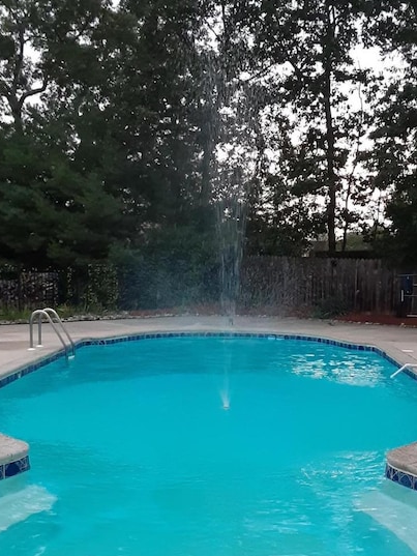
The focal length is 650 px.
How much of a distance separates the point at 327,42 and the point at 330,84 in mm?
1012

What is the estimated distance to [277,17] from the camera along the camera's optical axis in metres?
16.9

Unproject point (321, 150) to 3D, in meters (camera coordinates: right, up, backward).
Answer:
(2.92, 3.27, -17.03)

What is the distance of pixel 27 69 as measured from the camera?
71.6 feet

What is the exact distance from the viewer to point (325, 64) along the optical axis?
1687 cm

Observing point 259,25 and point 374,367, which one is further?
point 259,25

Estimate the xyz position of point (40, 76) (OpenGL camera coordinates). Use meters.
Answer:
(-5.46, 6.54, -21.94)

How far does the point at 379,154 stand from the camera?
14.5 metres

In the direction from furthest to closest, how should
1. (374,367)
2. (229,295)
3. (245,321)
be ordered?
(229,295)
(245,321)
(374,367)

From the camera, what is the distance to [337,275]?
50.5 feet

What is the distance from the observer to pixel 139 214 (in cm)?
1722

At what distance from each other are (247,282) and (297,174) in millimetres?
2956

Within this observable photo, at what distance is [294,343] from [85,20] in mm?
14409

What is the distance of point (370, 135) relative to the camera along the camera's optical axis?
15084mm

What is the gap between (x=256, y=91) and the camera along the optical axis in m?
17.8

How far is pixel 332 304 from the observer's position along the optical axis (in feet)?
48.5

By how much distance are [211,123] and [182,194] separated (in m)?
1.99

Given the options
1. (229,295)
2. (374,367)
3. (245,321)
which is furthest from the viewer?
(229,295)

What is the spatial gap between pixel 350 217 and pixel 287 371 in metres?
9.40

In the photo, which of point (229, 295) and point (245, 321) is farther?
point (229, 295)

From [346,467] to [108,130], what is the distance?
1344 centimetres

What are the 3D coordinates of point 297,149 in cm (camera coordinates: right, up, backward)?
(236, 336, -1740)

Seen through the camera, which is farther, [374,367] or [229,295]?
[229,295]
